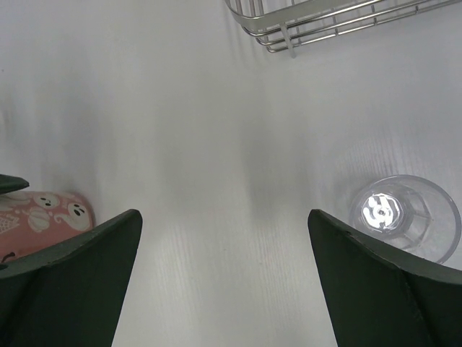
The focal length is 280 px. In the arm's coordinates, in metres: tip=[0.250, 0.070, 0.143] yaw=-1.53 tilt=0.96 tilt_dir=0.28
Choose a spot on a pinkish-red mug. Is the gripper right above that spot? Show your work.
Pinkish-red mug: at (43, 217)
Where the gripper would land: (268, 203)
Gap right in the image ≈ -0.199 m
Gap up in the image ≈ -0.015 m
Image right, in the arm's axes = (cos(yaw), sin(yaw)) = (cos(-1.53), sin(-1.53)) = (0.041, -0.999)
Image up, in the arm's axes = (-sin(yaw), cos(yaw)) = (0.999, 0.041)
Move = gap right * image right + gap up * image up = -0.199 * (0.041, -0.999) + (-0.015) * (0.999, 0.041) = (-0.023, 0.198) m
Goal = tip + move = (0.250, 0.070) + (-0.023, 0.198) = (0.227, 0.268) m
Distance to move = sqrt((-0.023)^2 + 0.198^2) = 0.199 m
Lined up (within 0.02 m)? 0.199 >= 0.02, so no
